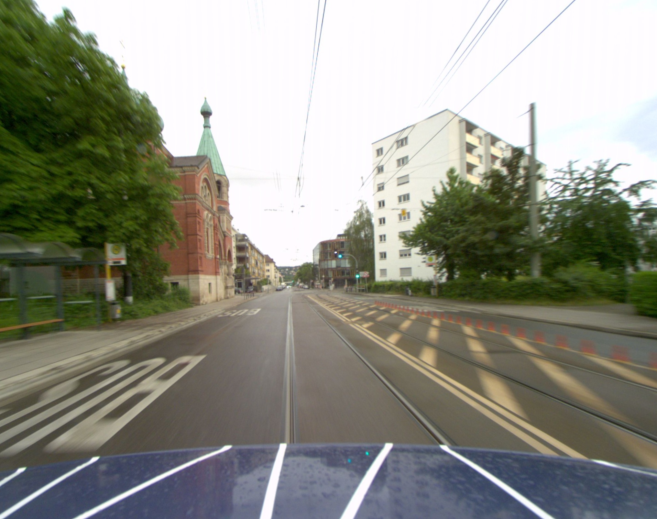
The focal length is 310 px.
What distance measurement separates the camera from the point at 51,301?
36.1ft

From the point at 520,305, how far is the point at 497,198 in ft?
24.9

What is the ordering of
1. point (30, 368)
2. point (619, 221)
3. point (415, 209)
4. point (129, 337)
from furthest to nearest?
point (415, 209) → point (619, 221) → point (129, 337) → point (30, 368)

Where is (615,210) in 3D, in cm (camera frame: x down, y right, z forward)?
(-300, 1831, 2381)

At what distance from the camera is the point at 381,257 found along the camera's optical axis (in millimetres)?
53143

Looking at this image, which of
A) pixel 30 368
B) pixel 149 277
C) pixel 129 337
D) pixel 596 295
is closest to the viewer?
pixel 30 368

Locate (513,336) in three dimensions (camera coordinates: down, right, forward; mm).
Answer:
(2285, 5233, 9807)

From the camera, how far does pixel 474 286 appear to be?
22479 millimetres

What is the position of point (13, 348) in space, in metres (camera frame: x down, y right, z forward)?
(2.39, -8.68, 7.25)

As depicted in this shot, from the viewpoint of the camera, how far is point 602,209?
24590 millimetres

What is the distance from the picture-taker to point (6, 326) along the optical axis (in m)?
8.02

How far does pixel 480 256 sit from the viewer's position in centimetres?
2026

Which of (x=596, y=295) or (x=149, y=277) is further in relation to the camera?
(x=596, y=295)

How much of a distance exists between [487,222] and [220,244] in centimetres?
2580

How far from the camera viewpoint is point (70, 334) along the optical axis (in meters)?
9.44

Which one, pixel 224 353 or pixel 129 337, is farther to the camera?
pixel 129 337

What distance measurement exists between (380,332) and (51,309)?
1271cm

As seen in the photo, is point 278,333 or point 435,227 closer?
point 278,333

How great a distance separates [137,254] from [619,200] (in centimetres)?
3232

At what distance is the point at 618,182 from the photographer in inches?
1112

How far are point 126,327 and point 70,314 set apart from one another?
200cm

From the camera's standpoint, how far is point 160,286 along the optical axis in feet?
59.8

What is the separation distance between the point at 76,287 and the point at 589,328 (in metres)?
30.8
